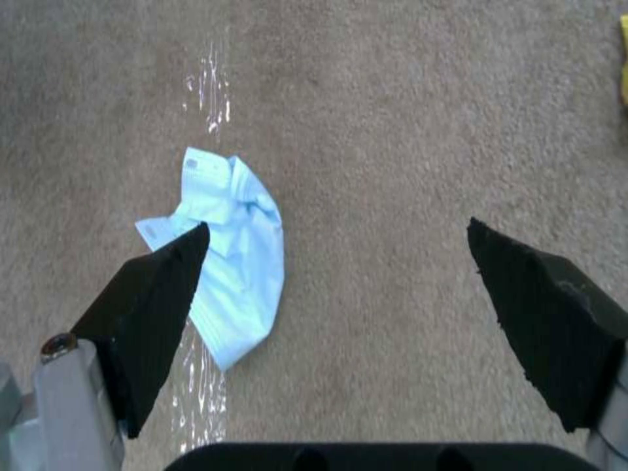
The surface at (180, 377) lies at roughly 23 cm from the camera.
From the look of it, the surface at (119, 203) is 26 cm from the camera.
In camera coordinates, the surface at (345, 109) has a depth of 25 cm.
Out of the surface at (485, 121) and the surface at (575, 400), closest to the camera is the surface at (575, 400).
Taking depth into account, the surface at (180, 377) and the surface at (119, 203) are 12 cm apart.
